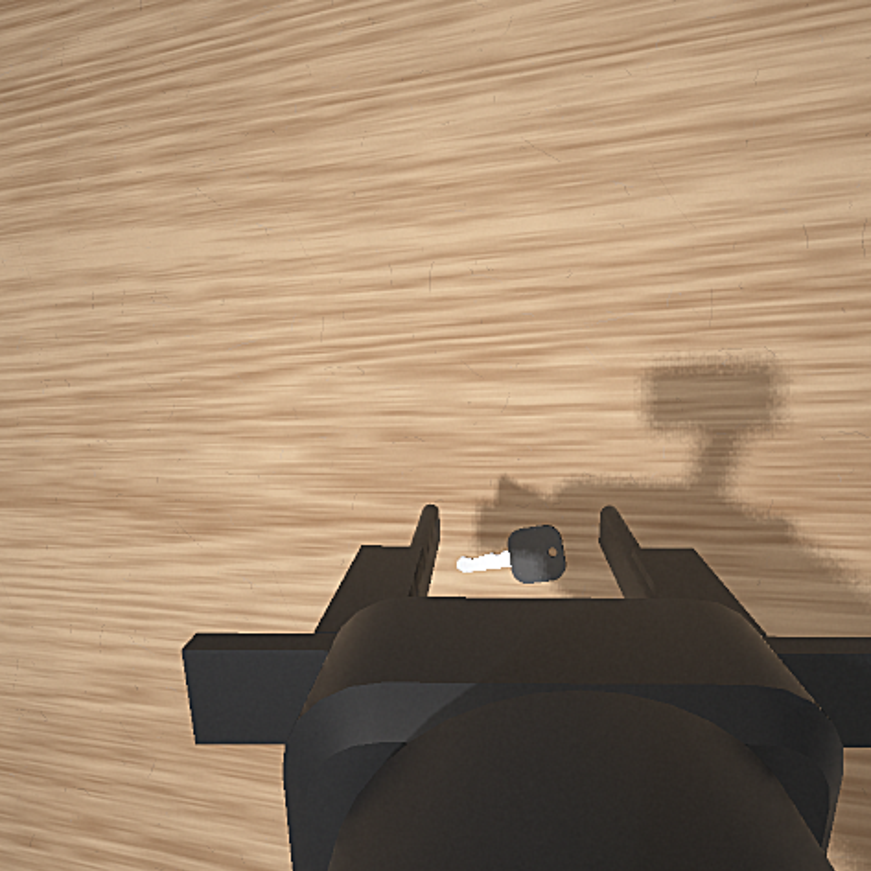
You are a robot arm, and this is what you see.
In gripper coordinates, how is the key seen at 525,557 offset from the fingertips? 0.006 m to the right, 0.040 m down, 0.059 m forward
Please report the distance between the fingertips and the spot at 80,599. about 0.281 m
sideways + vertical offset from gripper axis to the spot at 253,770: 0.129 m to the left, 0.157 m down
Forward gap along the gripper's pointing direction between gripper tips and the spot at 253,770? about 0.059 m
